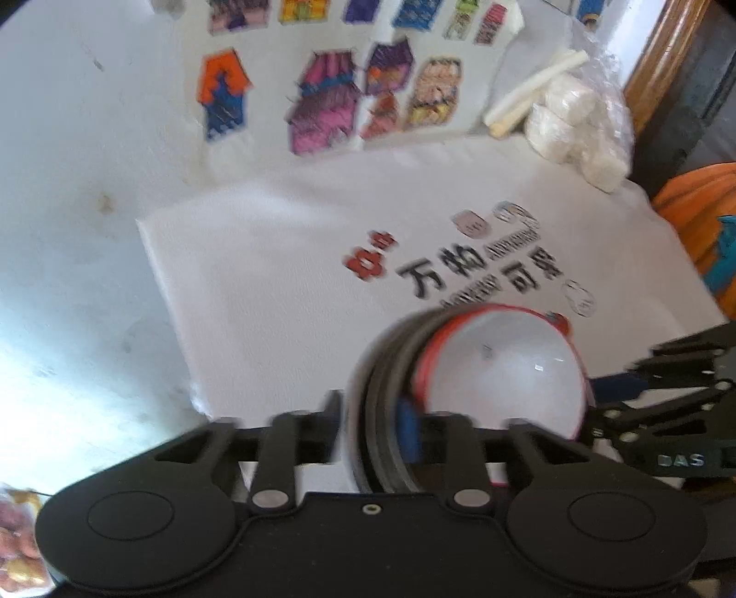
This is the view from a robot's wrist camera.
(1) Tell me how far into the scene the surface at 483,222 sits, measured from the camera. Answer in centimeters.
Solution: 32.5 centimeters.
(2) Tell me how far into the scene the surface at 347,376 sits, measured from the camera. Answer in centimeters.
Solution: 21.9 centimeters.
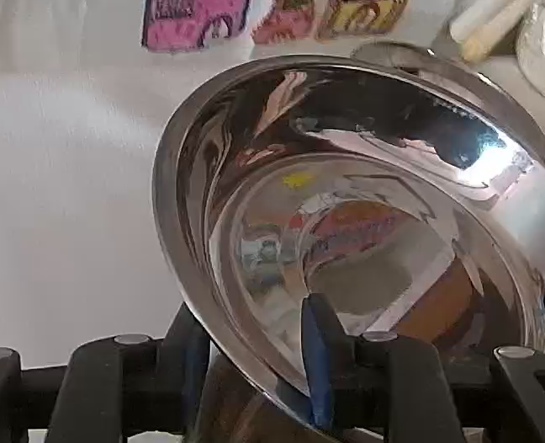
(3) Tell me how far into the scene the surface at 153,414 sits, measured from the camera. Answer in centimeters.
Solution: 9.7 centimeters.
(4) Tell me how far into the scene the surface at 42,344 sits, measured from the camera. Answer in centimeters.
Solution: 21.8 centimeters.
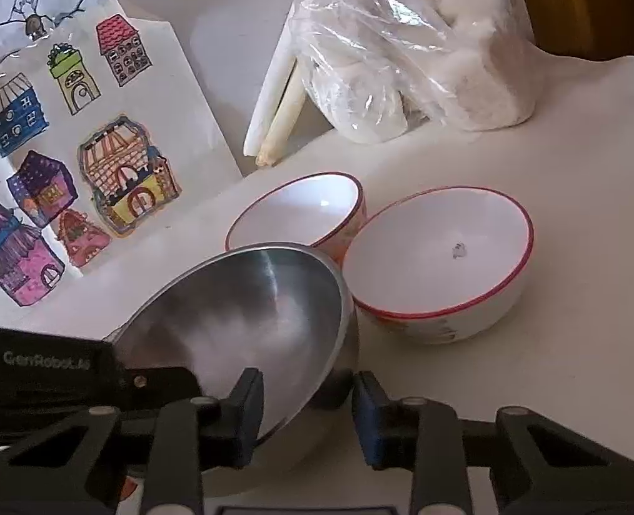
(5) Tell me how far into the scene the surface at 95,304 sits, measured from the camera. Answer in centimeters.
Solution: 36.5 centimeters.
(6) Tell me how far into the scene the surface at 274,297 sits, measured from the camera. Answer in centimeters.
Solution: 17.7 centimeters.
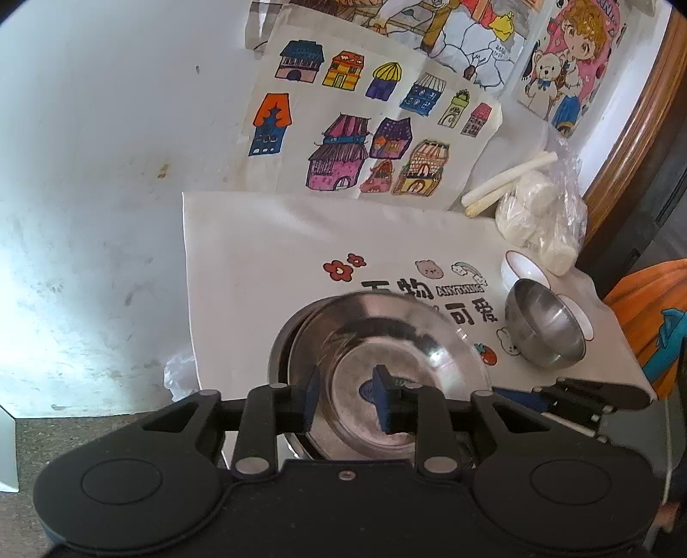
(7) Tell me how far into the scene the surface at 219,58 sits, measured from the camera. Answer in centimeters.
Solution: 23.1 centimeters.
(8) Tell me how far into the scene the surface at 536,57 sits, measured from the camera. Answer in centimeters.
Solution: 33.2 centimeters.
